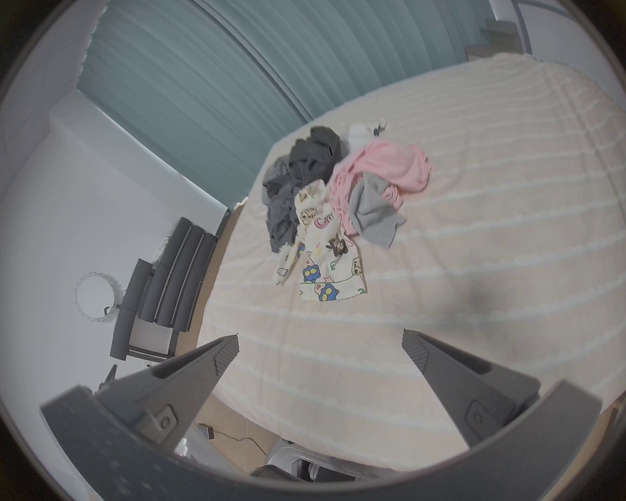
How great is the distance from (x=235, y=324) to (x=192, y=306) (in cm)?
166.8

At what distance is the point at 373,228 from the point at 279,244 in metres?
0.258

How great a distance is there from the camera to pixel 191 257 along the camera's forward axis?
5.842ft

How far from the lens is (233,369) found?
388 mm

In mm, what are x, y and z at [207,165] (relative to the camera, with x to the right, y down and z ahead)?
(-1189, -944, 1665)

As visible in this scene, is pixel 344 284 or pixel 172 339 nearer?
pixel 344 284

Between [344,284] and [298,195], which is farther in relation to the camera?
[298,195]

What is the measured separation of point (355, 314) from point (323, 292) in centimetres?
8.2

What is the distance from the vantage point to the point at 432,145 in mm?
369

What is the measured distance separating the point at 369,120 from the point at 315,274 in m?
0.690

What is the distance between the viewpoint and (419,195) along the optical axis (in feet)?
1.088

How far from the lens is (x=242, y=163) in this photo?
5.474ft

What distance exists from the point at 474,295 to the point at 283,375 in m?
0.375

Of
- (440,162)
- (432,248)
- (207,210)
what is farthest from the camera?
(207,210)

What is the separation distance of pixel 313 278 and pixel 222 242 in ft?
6.595

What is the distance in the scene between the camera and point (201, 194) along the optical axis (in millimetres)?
1967

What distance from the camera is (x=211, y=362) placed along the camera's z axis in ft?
0.215

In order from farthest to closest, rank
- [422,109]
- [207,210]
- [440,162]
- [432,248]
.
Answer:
1. [207,210]
2. [422,109]
3. [440,162]
4. [432,248]

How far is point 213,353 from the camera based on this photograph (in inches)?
2.68

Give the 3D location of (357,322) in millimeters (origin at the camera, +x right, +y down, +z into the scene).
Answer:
(78, 127, 289)

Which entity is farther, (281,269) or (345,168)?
(281,269)

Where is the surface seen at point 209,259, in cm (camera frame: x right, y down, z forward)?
(-129.1, 11.4, 199.9)

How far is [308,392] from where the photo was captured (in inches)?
10.54
